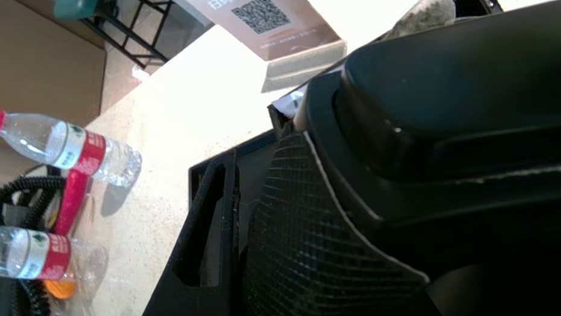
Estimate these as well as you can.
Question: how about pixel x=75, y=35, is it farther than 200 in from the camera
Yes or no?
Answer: no

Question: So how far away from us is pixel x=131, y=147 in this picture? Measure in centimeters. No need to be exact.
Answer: 58 cm

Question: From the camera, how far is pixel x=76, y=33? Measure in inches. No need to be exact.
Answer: 103 in

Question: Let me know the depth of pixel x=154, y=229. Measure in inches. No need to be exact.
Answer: 20 in

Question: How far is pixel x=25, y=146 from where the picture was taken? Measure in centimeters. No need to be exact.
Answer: 47 cm

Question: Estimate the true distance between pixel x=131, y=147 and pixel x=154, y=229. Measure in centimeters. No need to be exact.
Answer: 14 cm

